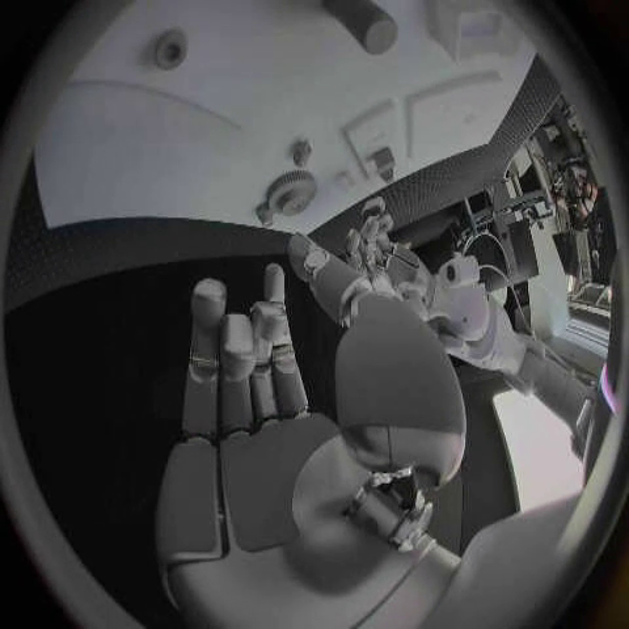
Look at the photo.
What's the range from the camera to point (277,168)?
Approximately 15.2cm.
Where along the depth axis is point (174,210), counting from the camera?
Approximately 13.4cm.
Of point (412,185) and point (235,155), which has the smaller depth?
Point (235,155).
